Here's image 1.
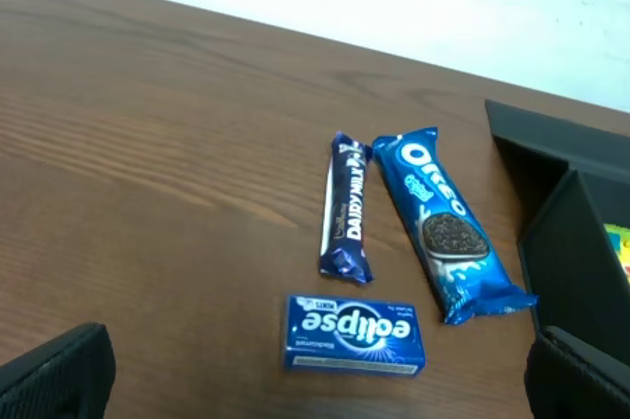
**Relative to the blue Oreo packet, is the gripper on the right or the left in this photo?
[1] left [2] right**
1

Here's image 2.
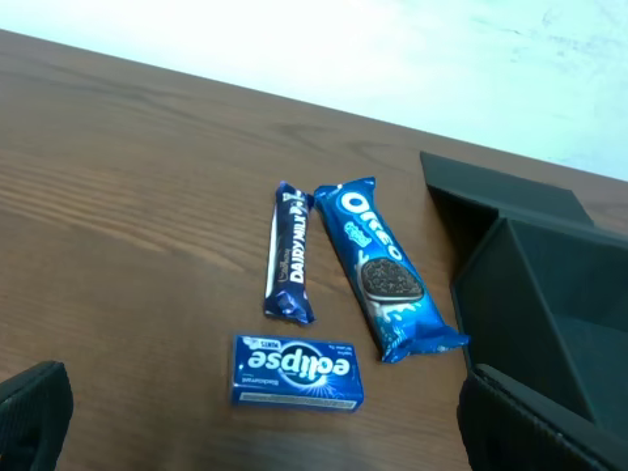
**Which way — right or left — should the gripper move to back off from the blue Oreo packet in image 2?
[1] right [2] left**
2

